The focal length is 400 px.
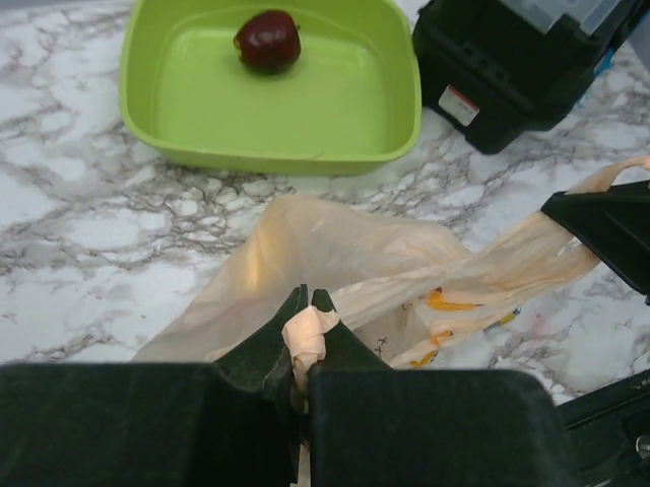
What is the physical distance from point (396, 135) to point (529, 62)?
6.79 inches

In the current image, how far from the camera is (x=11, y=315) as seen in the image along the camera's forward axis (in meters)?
0.424

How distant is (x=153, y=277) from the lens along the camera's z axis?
18.08 inches

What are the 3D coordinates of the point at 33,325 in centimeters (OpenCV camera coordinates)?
(-31.8, 8.3, 42.4)

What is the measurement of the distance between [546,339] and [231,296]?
15.71 inches

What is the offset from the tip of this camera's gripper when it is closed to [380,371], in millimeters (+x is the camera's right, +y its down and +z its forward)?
(11, -8, -116)

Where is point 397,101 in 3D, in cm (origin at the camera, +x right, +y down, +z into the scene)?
(9.6, -20.2, 54.8)

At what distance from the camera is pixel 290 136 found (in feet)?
1.780

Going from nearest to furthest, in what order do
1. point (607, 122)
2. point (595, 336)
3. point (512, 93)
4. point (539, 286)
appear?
1. point (539, 286)
2. point (512, 93)
3. point (595, 336)
4. point (607, 122)

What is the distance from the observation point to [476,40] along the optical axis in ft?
1.508

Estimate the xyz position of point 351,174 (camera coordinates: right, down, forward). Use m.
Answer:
(0.032, -0.098, 0.526)

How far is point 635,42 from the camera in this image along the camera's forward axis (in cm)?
72.5

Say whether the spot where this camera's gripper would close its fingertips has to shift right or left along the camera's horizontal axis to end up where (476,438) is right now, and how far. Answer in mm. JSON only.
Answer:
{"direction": "right", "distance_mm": 17}

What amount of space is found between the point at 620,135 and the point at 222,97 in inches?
24.75

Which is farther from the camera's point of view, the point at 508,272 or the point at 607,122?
the point at 607,122

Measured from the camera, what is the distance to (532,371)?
1.607 feet

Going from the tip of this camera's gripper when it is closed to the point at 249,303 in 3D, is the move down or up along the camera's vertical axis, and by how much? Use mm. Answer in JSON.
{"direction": "down", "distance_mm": 40}

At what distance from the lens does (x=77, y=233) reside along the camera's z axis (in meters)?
0.462

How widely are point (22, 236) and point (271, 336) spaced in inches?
19.22

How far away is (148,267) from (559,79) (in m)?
0.508

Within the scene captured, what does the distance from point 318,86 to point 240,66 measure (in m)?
0.115

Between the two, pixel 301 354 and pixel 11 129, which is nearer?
pixel 301 354

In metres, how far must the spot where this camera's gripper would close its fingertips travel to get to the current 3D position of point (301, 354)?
0.060

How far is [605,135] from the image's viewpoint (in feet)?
2.086

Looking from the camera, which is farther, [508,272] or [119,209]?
[119,209]

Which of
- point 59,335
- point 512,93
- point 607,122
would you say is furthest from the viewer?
point 607,122

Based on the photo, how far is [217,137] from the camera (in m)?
0.525
